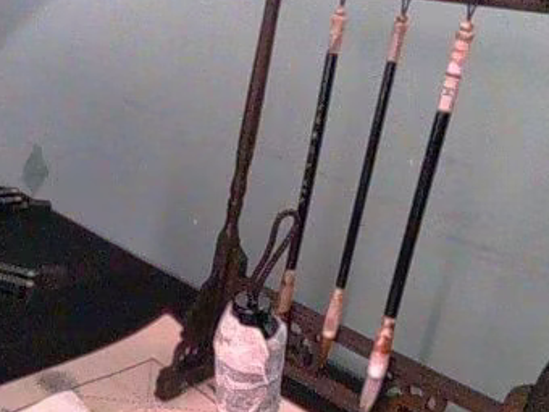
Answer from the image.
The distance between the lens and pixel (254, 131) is 49.2 cm.
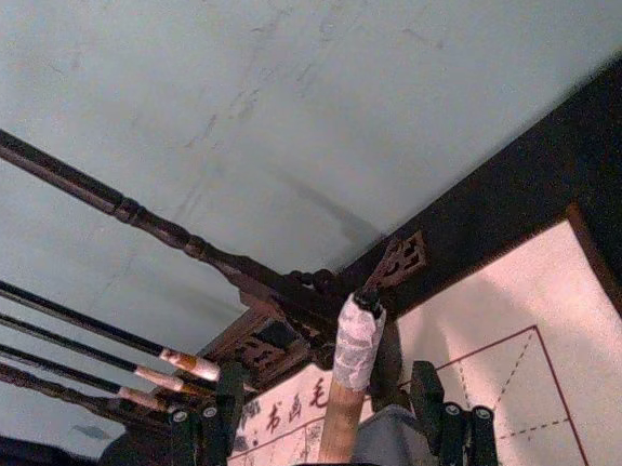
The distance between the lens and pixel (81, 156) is 34.9 cm.
